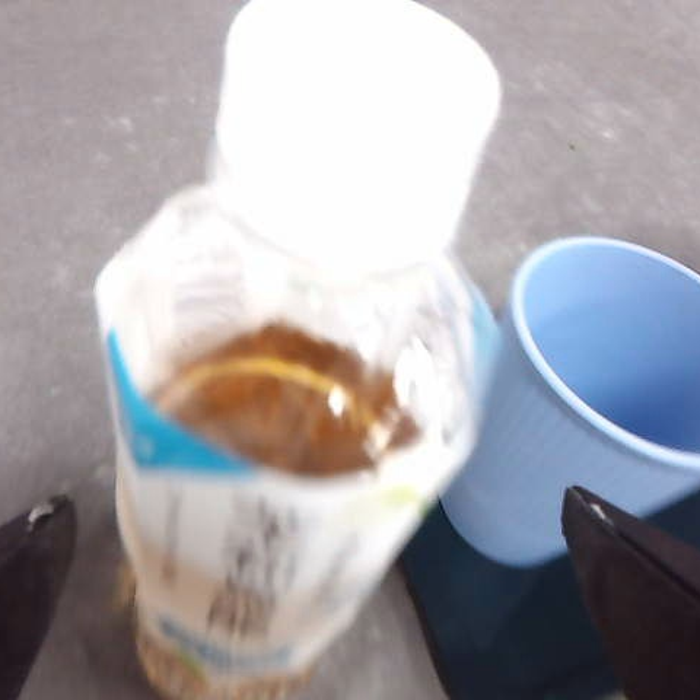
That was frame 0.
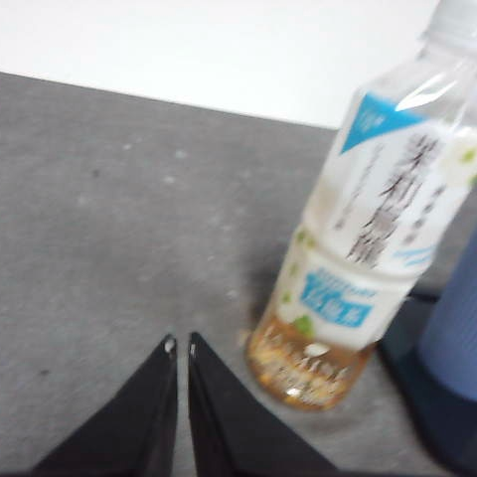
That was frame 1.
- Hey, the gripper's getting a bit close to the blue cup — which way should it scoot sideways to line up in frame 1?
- right
